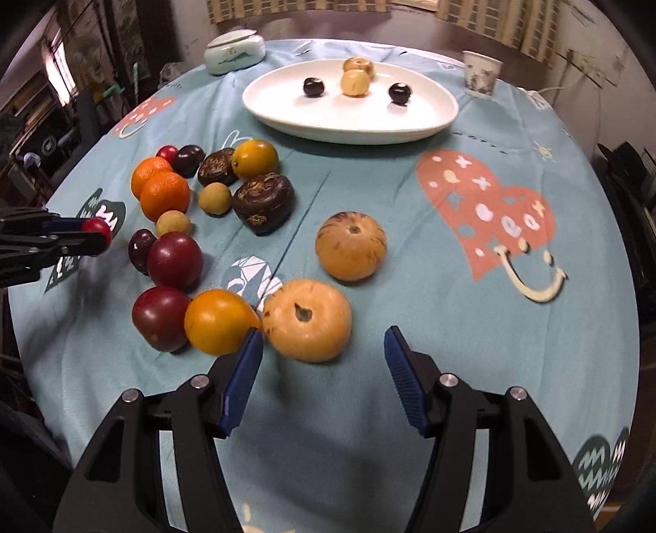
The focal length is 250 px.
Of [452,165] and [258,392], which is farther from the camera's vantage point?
[452,165]

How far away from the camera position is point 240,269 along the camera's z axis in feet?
0.533

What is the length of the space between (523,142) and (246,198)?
349 millimetres

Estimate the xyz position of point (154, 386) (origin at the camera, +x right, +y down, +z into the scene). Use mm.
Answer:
(-109, 76, 122)

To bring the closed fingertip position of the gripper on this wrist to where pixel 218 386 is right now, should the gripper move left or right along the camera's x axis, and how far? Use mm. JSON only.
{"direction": "left", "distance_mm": 37}

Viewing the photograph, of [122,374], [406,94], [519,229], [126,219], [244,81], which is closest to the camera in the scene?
[122,374]

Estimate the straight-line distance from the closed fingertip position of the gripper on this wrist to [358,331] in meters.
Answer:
0.021

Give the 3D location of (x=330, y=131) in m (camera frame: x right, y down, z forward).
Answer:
(0.004, -0.108, 0.180)

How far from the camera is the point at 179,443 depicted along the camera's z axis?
0.046m

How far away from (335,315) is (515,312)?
129mm

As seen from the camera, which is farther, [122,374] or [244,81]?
[244,81]

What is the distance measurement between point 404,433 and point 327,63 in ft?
1.466

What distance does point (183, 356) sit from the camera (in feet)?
0.434

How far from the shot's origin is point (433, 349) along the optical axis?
132 mm

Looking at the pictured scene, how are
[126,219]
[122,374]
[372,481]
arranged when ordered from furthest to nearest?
[126,219]
[122,374]
[372,481]

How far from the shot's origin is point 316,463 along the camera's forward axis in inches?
4.09

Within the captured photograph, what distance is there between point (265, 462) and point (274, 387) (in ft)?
0.149

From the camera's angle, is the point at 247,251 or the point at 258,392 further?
the point at 247,251

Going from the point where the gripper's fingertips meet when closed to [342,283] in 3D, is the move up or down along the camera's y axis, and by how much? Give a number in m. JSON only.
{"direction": "up", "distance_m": 0.027}

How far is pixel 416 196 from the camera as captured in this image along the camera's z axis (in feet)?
0.603

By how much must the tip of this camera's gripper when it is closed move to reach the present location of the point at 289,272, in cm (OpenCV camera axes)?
(-2.4, -3.4, 3.1)

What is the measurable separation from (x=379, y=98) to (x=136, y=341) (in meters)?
0.361

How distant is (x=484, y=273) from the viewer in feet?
0.500

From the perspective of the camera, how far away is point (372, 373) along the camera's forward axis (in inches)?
5.06

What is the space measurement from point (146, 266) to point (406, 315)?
180 mm

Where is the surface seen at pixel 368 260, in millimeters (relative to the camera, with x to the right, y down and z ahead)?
(23, -4, 134)

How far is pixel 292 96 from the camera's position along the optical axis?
0.272 metres
